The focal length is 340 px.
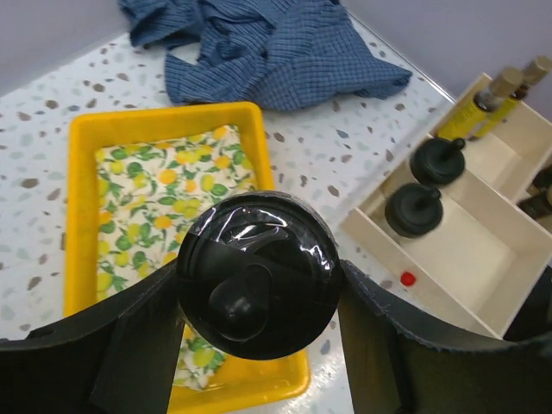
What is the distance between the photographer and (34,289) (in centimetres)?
40.8

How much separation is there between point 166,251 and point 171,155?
14.4cm

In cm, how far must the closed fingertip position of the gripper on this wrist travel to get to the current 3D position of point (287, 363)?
28.7

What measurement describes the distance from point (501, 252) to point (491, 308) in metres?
0.10

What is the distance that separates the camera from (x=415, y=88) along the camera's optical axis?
596 millimetres

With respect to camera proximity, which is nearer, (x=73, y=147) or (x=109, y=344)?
(x=109, y=344)

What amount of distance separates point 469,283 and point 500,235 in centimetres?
9.0

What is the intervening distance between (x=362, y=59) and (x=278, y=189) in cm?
23.8

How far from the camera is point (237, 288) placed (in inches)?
4.64

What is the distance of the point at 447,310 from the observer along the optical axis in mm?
420

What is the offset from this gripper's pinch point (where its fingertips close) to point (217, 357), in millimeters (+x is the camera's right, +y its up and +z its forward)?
(-65, -146, 237)

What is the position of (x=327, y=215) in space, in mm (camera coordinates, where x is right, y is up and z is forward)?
(66, -8, 490)

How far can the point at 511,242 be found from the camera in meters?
0.49

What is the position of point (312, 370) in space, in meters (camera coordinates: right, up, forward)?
(0.039, -0.199, 0.414)

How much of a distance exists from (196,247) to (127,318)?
44 millimetres

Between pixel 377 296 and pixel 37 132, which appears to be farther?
pixel 37 132

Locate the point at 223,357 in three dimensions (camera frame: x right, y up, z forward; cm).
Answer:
(-6.7, -17.2, 38.9)

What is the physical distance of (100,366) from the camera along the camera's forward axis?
6.8 centimetres

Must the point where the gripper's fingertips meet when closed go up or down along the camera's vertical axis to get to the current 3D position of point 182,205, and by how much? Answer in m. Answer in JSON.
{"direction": "up", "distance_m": 0.030}

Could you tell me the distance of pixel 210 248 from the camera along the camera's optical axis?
4.77 inches

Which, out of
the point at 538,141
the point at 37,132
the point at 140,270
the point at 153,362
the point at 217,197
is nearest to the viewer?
the point at 153,362

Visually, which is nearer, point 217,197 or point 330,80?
point 217,197

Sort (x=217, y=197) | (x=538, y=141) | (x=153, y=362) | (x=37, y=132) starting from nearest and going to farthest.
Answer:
(x=153, y=362) → (x=217, y=197) → (x=37, y=132) → (x=538, y=141)

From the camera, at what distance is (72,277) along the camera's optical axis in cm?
36.0

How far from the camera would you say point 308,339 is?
12.4 centimetres

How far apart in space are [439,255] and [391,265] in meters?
0.09

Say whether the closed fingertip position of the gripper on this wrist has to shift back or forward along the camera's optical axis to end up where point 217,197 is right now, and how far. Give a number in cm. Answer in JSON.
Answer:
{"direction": "forward", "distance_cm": 29.7}
